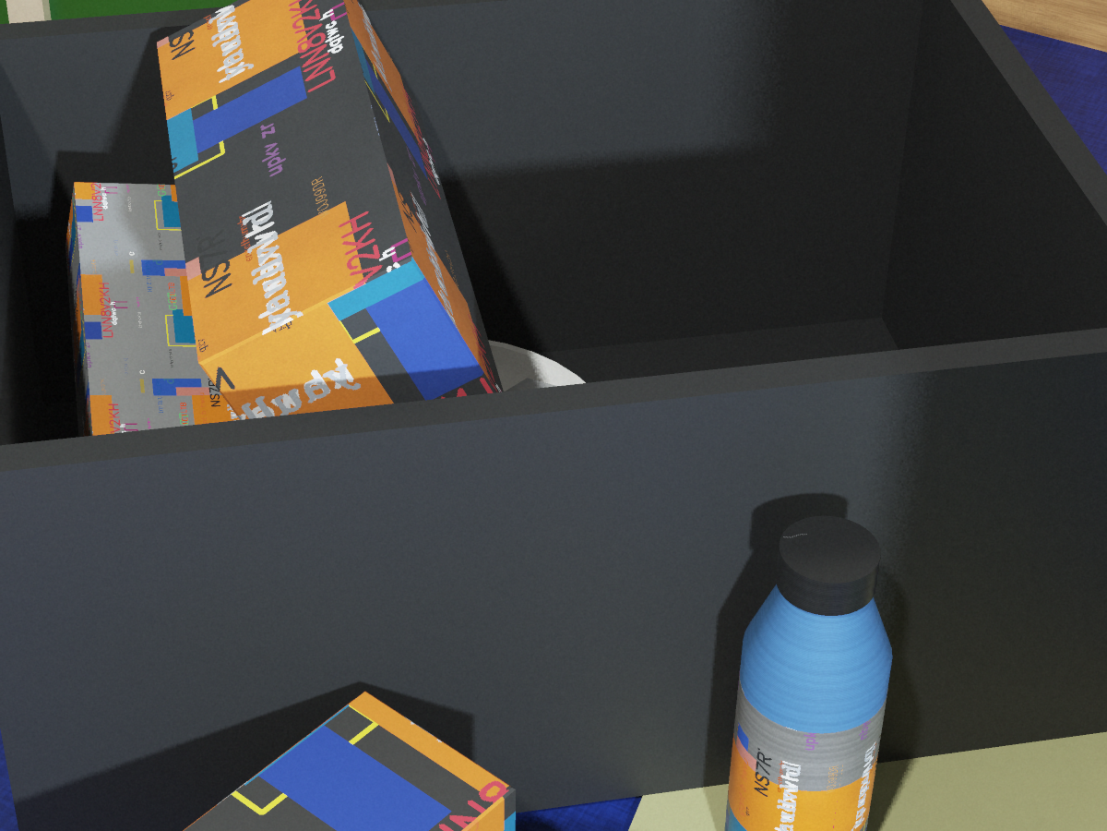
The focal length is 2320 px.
Pixel [311, 523] — depth (centimeters)?
=> 68.3 cm.
what's the real distance the bottle at [812, 687] to the box at [314, 216]
Use centimeters.
=> 20.8 cm.
Estimate the distance between the camera and the box at [314, 216]. Use centimeters.
=> 71.3 cm.
